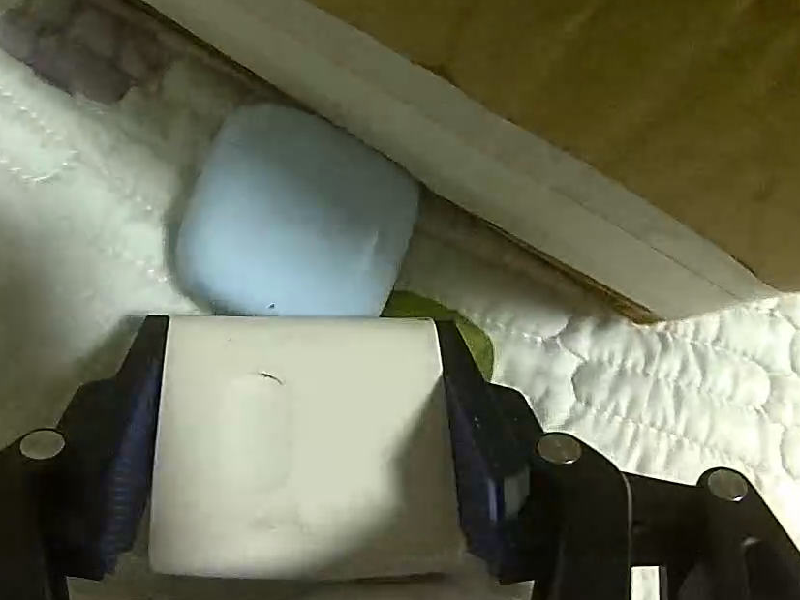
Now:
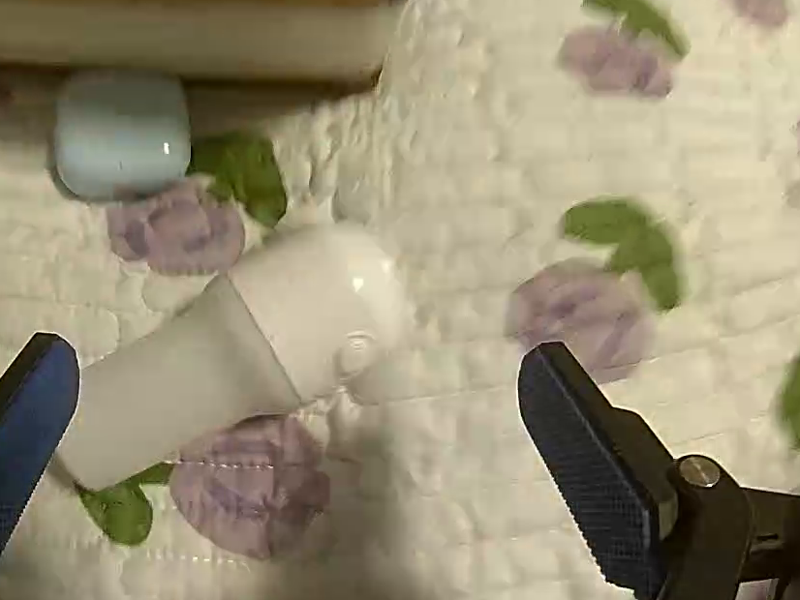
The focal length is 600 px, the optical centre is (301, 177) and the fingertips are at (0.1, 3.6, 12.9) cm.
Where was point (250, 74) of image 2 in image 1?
[528, 240]
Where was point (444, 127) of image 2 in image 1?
[714, 443]
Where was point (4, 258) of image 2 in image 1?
[30, 336]
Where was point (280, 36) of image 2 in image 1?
[617, 235]
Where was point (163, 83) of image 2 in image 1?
[394, 180]
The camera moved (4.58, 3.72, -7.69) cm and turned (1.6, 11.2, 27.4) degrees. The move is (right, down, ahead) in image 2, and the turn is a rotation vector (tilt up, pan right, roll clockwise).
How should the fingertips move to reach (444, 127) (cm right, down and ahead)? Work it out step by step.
Match in image 1: (714, 443)
Lens distortion: too large to triangulate
Depth ≈ 20.4 cm
Right of the camera ≈ 5.0 cm
Down from the camera ≈ -1.8 cm
Offset = (right, down, depth) - fingertips = (5.0, -1.8, 20.4) - (0.1, 3.6, 12.9) = (4.9, -5.4, 7.5) cm
Is that point where the fingertips would close? no
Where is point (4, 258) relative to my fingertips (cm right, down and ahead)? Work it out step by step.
Match in image 1: (30, 336)
Lens distortion: large, but it has little effect on this depth
Corrected for the turn = (30, 336) rotated by (-1.6, -11.2, -27.4) degrees = (0, 519)
Shift in y = 519 - 258 = 261 px
Pixels from centre = 519 - 177 = 342 px
Depth = (focal length * move down - pixels from centre * move ahead) / shift = (600 * 3.72 - 342 * (-7.69)) / 261 = (2232 - (-2629.98)) / 261 = 4861.98 / 261 = 18.6 cm
Right of the camera ≈ -10.2 cm
Down from the camera ≈ 2.8 cm
Offset = (right, down, depth) - fingertips = (-10.2, 2.8, 18.6) - (0.1, 3.6, 12.9) = (-10.3, -0.8, 5.7) cm
Is that point where the fingertips would close? no
